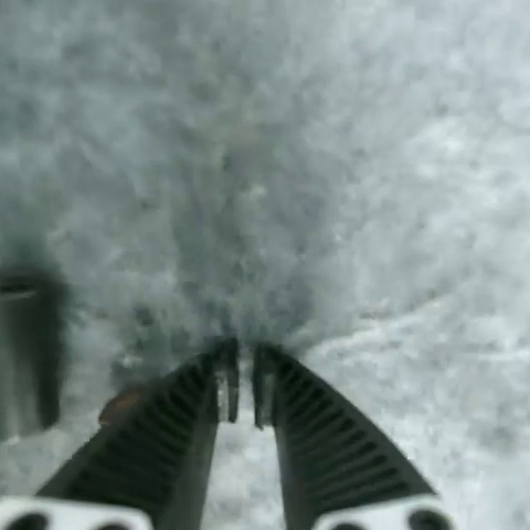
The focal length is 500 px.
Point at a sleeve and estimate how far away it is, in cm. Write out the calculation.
Location: (10, 353)
Edge pixels: (9, 270), (16, 437)
Apparent span = √((16 - 9)² + (437 - 270)²) = 167 px
Real span ≈ 3.8 cm
Distance = focal length · real span / apparent span = 500 · 3.8 / 167 = 11.4 cm
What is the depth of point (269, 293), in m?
0.118
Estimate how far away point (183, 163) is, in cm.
11.0
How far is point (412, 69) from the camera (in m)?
0.105
